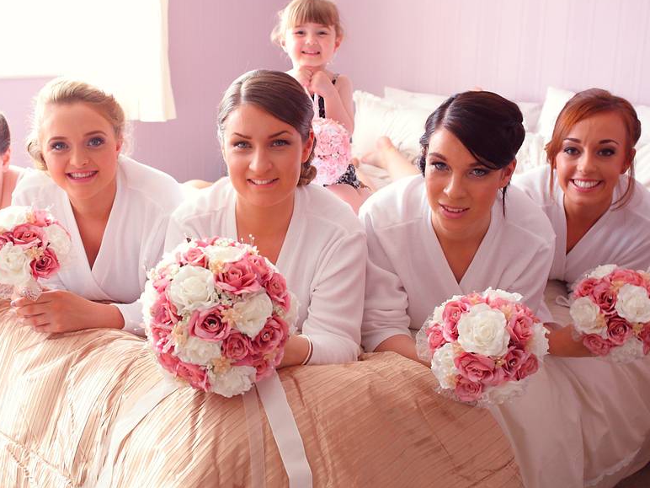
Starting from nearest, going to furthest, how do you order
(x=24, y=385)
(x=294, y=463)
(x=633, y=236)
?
(x=294, y=463)
(x=24, y=385)
(x=633, y=236)

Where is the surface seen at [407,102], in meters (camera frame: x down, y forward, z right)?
(-0.75, 4.11, 0.43)

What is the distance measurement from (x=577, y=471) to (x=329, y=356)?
2.38 feet

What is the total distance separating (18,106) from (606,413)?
3.05 m

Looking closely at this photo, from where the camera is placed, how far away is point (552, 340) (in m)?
1.98

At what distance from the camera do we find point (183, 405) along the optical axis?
148 centimetres

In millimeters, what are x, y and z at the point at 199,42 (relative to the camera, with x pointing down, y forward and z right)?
(-1176, 4485, -736)

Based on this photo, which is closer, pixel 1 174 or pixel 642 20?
pixel 1 174

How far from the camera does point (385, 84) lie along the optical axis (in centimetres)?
453

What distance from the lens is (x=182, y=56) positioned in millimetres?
4420

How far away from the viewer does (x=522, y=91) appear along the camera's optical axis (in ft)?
12.8

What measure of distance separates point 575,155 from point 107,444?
1.46 metres

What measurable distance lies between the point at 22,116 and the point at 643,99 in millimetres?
2939

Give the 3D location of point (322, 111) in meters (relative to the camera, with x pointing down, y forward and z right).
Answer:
(-0.59, 3.42, -0.01)

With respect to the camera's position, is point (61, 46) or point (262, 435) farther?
point (61, 46)

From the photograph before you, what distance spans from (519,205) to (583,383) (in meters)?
0.51

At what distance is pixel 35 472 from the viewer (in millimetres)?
1693

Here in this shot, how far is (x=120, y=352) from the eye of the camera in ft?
5.62

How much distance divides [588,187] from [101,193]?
1363mm

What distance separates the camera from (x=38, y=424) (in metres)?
1.72

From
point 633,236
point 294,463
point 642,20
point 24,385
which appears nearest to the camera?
point 294,463

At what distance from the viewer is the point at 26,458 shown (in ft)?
5.65

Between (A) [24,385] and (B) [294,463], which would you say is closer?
(B) [294,463]
